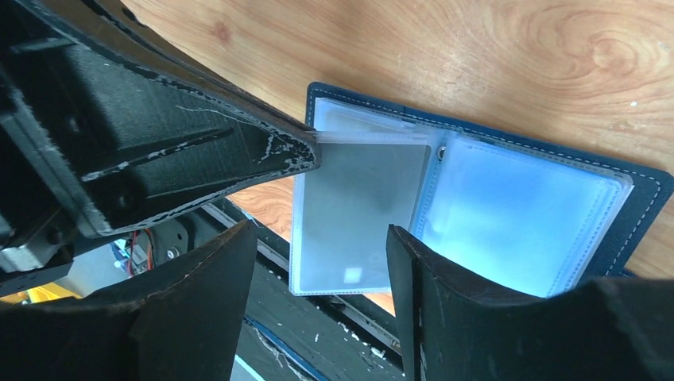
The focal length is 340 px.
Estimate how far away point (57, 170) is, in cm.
10.2
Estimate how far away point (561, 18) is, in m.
0.125
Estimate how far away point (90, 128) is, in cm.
10.7
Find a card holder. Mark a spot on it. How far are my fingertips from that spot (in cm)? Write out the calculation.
Where the fingertips would meet: at (319, 229), depth: about 14.9 cm
Card holder: at (520, 208), depth: about 14.1 cm
Ahead = object depth - fingertip depth = 14.1 - 14.9 = -0.8 cm
Right of the fingertips: about 8.4 cm
Down from the fingertips: about -1.0 cm
Straight-line distance = sqrt(ahead^2 + right^2 + down^2) = sqrt((-0.8)^2 + 8.4^2 + (-1.0)^2) = 8.5 cm
